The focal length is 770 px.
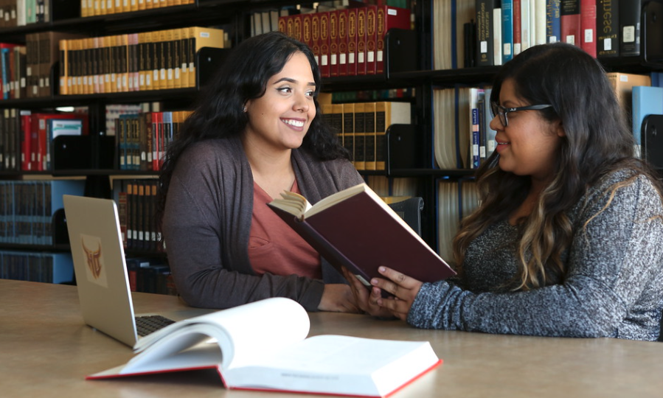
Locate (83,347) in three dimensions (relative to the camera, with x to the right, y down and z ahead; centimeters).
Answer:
(-41, 25, 128)

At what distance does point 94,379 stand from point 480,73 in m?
2.00

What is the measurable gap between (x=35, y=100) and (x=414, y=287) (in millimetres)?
3125

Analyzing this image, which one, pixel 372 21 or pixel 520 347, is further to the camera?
pixel 372 21

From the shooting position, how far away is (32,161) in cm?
406

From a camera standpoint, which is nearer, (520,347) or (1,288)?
(520,347)

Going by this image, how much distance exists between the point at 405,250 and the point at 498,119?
0.41 meters

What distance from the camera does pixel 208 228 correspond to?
174cm

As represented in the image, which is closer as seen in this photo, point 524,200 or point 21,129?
point 524,200

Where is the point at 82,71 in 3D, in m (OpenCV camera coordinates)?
(-1.24, -0.64, 3.84)

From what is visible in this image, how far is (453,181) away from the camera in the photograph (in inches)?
116

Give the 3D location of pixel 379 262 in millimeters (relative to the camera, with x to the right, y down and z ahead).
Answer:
(87, 116, 1409)

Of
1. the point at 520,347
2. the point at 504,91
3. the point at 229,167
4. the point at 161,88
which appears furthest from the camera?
the point at 161,88

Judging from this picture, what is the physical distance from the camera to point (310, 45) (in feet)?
10.4

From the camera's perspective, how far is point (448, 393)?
3.21 ft

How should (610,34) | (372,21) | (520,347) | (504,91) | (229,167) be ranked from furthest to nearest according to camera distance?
(372,21) > (610,34) > (229,167) > (504,91) > (520,347)

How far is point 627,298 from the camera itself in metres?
1.31

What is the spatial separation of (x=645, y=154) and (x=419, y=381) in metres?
1.66

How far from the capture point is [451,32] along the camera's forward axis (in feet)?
9.43

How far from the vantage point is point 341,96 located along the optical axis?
3379mm

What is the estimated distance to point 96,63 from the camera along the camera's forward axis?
3792 mm

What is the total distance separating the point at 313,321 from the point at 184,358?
0.44 meters

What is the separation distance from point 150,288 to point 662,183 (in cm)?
252
